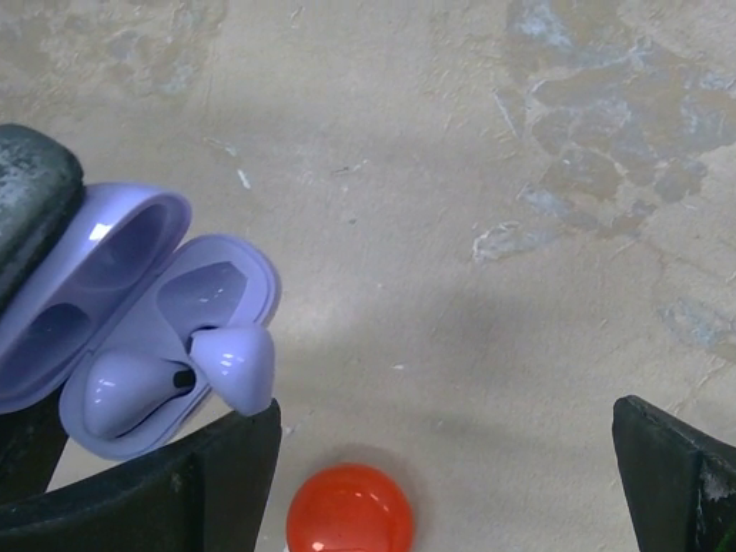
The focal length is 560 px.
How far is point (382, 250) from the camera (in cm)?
23.0
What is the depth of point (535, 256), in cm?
22.0
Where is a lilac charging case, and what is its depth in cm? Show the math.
Pixel: (116, 288)
Endpoints: (35, 272), (210, 390)
Apparent size = sqrt((210 - 35)**2 + (390 - 272)**2) = 211 px
Actual size ~ 3.4 cm
Depth = focal length * actual size / apparent size = 560 * 3.4 / 211 = 9.0 cm
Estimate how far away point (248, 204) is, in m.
0.240
